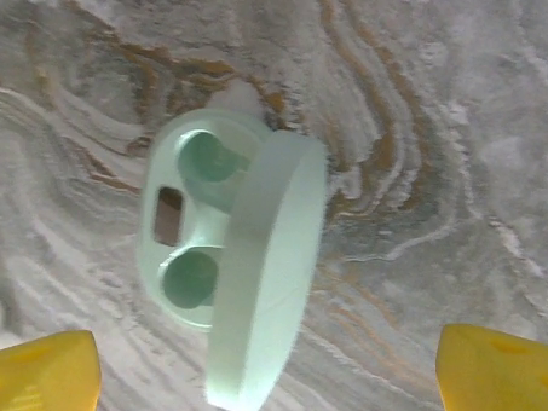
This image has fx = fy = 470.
### Sighting down the gripper, is the mint charging case at 198,244 within 3 centimeters of that line? Answer in JSON.
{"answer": true}

### Teleop check — nudging the hand 2 centimeters forward, would it still be short of the mint charging case at 198,244? Answer in JSON.
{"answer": true}

